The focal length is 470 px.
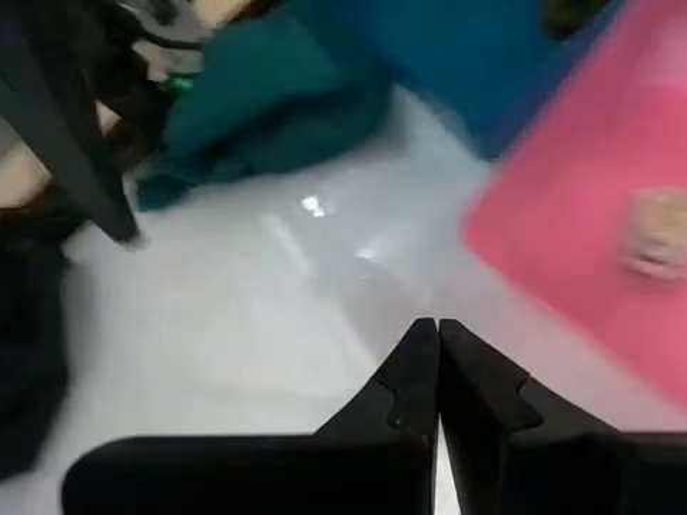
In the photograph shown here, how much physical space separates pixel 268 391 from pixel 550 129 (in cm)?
25.1

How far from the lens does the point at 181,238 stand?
42.1cm

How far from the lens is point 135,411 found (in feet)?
1.244

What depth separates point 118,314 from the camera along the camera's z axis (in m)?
0.424

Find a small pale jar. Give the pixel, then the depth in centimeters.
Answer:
(663, 231), 20.3 centimeters

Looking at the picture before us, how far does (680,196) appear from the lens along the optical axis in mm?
205

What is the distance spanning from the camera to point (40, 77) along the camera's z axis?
0.122 metres

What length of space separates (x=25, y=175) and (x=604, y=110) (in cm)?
52.9

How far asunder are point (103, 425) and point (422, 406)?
39.8cm

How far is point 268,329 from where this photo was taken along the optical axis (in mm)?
349

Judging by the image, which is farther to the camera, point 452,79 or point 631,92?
point 452,79

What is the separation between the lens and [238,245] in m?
0.390

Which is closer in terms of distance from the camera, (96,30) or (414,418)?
(414,418)

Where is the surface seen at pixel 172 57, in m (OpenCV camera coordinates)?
(-0.147, -0.174, 0.422)

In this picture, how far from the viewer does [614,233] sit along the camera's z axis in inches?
10.13

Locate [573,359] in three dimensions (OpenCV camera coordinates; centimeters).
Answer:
(13.0, 5.8, 24.9)

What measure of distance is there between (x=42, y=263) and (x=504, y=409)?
1.605ft

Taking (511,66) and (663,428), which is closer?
(663,428)
